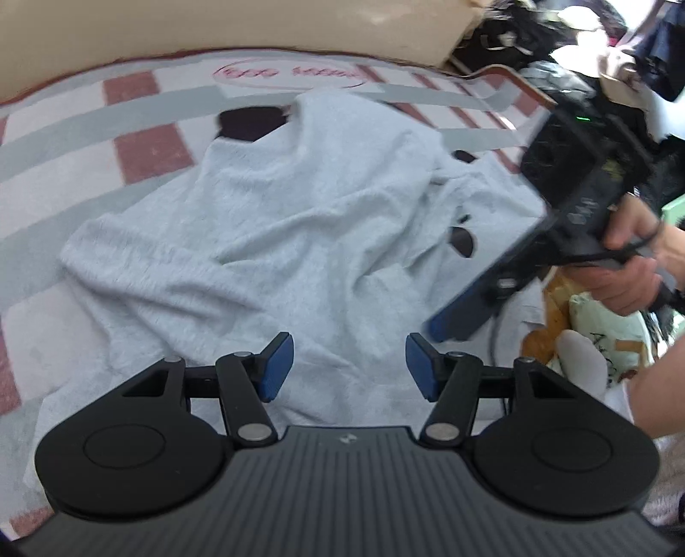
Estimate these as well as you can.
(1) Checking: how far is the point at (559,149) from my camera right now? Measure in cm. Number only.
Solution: 17.9
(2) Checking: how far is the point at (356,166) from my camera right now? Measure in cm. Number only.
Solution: 31.6
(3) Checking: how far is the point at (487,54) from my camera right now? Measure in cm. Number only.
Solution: 71.0
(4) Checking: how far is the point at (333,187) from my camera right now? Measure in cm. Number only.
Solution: 28.6
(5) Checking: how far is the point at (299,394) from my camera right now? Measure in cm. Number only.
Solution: 19.6
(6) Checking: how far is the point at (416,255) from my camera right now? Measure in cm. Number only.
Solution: 29.5
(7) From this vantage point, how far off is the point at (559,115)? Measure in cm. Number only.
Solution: 16.5
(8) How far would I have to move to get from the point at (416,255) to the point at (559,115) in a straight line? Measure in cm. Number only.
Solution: 18.1
